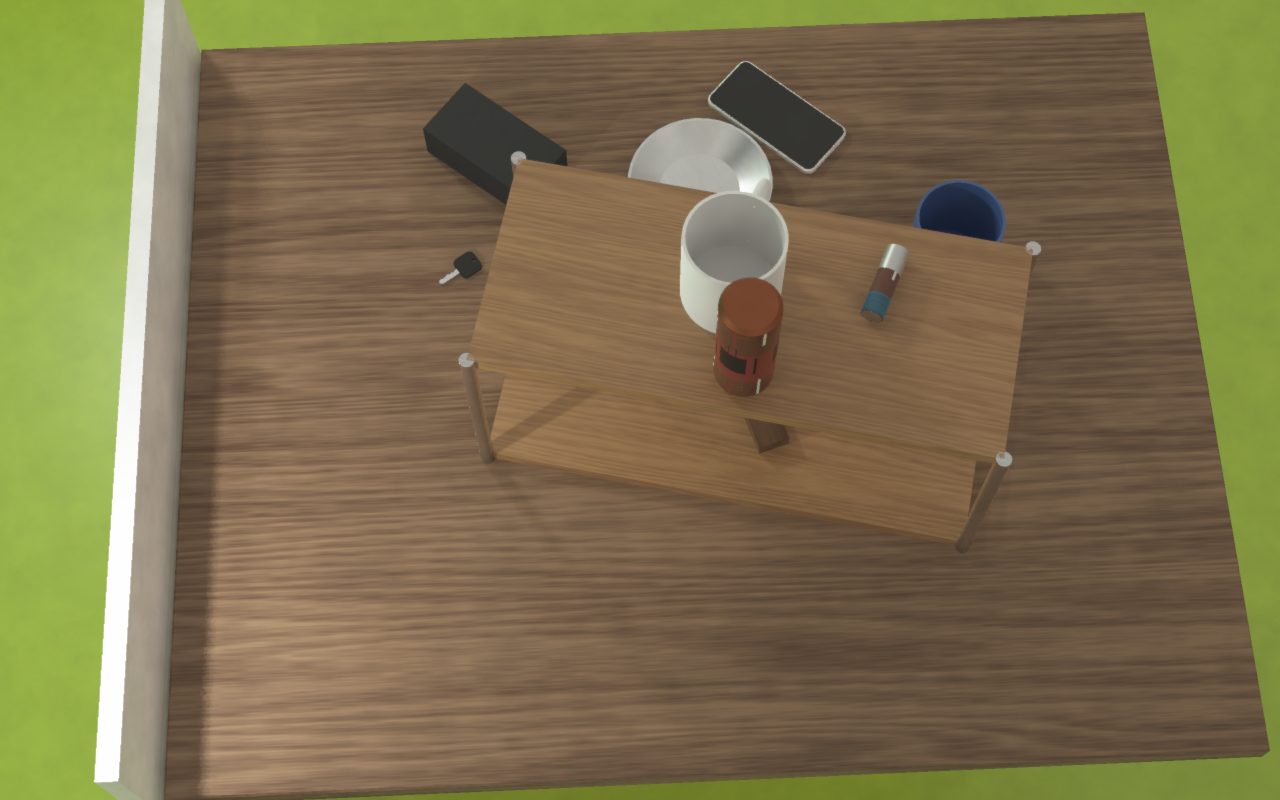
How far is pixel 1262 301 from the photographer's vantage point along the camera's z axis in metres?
2.791

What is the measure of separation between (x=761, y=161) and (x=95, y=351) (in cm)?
119.4

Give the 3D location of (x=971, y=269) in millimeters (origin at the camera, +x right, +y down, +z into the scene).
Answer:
(295, -116, 1720)

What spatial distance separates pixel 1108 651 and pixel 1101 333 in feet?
1.089

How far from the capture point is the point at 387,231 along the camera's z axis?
2006 mm

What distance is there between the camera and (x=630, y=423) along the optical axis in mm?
1907

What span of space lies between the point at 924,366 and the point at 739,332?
0.214 meters

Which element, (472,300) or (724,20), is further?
(724,20)

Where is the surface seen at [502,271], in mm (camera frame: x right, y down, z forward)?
(-123, -115, 1721)

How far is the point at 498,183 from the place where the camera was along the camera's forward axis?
6.501ft

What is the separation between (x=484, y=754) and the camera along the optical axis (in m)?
1.797

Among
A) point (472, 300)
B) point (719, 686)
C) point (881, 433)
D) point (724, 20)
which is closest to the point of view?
point (881, 433)

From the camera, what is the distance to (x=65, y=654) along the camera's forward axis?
2598 millimetres

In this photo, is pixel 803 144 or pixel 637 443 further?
pixel 803 144

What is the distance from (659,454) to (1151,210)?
58.4 centimetres

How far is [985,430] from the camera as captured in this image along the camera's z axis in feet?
5.450

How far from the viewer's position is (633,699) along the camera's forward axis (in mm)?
1816
